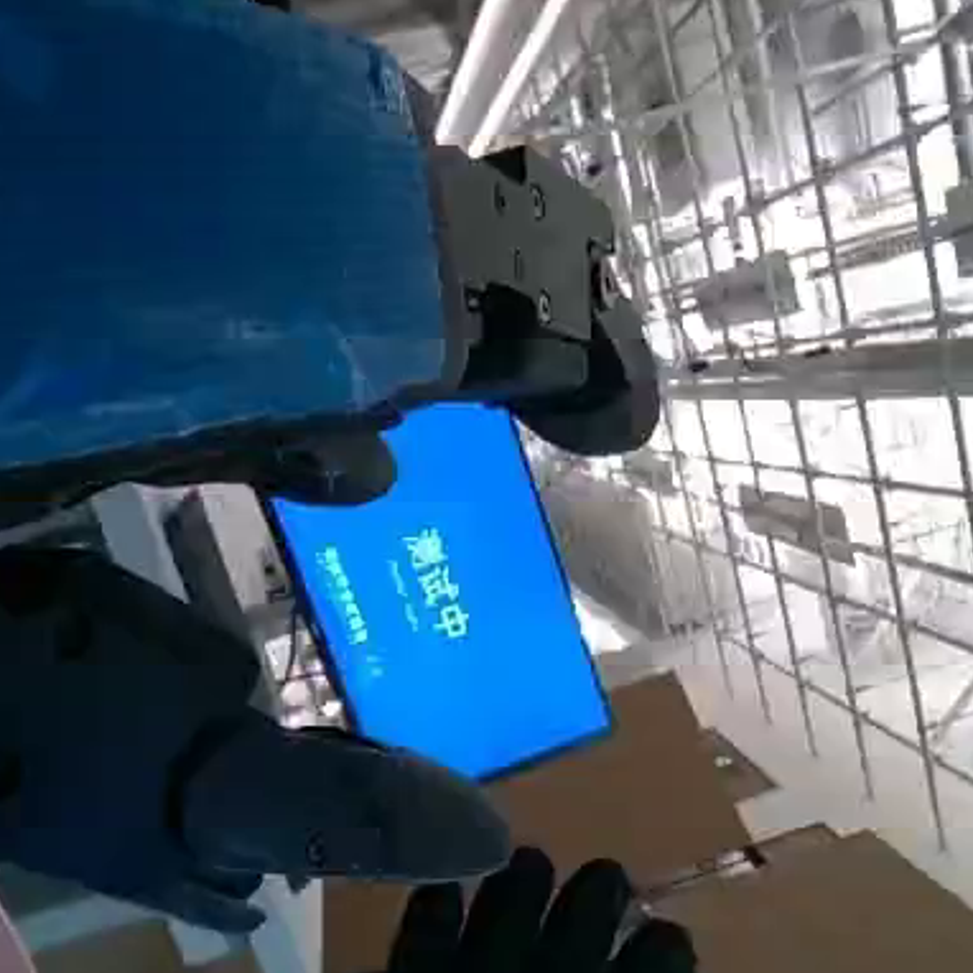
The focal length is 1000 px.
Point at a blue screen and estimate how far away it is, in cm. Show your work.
Position in the image: (431, 607)
Endpoints: (316, 640), (558, 559)
Size in the image = √((558 − 316)² + (640 − 559)²) = 255 px
True size ≈ 35.2 cm
Distance = focal length × true size / size in the image = 1000 × 35.2 / 255 = 138.0 cm
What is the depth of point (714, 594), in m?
5.655
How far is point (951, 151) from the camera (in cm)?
321.1
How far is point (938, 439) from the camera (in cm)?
370.9
